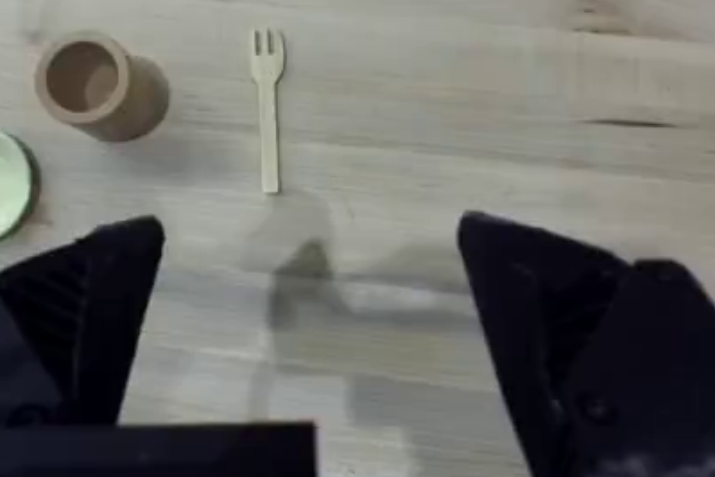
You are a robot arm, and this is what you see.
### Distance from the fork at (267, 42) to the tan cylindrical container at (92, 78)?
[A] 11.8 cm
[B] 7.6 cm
A

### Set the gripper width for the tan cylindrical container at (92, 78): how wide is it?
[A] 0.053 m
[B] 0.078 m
A

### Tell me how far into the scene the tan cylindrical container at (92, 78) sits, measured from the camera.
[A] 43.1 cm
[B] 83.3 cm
A

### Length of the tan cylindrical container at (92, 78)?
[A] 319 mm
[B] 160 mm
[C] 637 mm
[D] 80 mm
D

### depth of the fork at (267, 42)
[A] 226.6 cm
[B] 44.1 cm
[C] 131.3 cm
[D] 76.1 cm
B

